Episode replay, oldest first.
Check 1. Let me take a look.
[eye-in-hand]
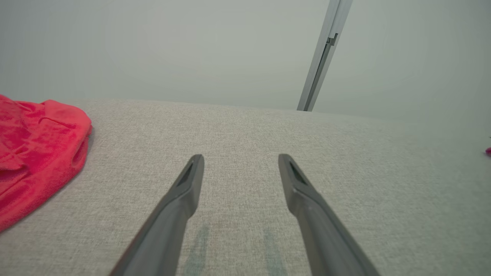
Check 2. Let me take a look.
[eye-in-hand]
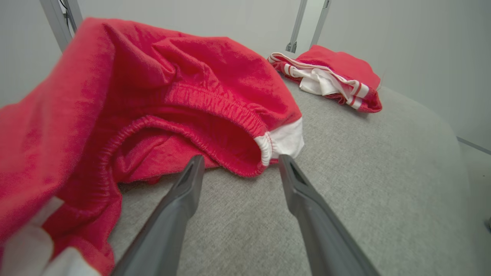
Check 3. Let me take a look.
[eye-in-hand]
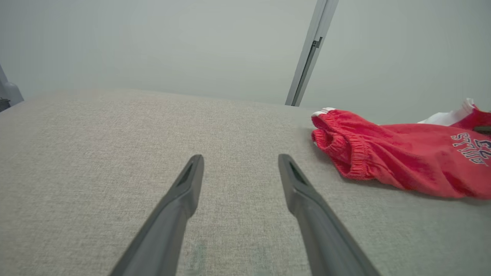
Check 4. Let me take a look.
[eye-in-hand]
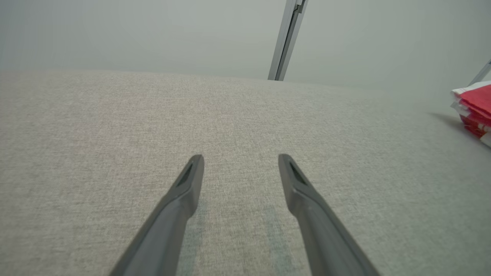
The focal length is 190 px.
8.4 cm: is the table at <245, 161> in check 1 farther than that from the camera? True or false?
true
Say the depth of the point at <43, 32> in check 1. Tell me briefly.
About 47.6 cm.
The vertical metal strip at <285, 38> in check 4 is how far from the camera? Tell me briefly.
Approximately 61.0 cm.
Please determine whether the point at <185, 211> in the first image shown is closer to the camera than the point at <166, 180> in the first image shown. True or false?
true
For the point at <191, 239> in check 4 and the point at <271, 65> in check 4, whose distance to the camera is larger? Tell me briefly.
The point at <271, 65> in check 4, it's more distant.
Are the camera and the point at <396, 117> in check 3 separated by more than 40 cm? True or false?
true
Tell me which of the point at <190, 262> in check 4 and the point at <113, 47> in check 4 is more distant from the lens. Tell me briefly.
My answer is the point at <113, 47> in check 4.
